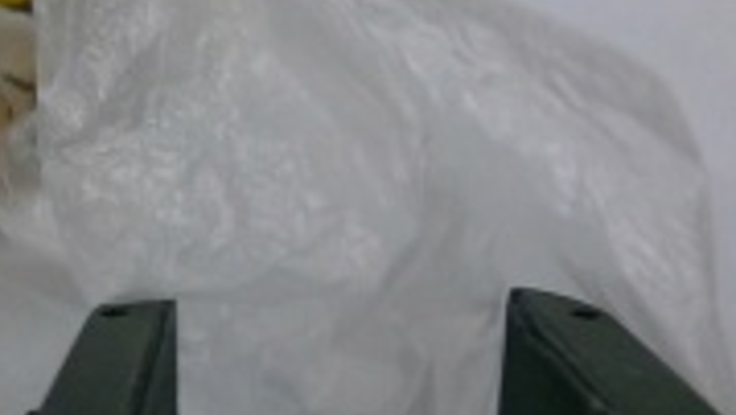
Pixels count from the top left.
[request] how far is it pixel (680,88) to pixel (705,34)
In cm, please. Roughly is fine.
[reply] Looks like 2 cm.
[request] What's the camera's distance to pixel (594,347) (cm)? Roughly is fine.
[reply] 9 cm from the camera.
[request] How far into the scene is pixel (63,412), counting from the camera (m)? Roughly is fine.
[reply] About 0.07 m from the camera.
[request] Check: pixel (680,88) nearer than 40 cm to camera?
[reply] yes
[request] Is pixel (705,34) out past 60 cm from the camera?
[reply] no
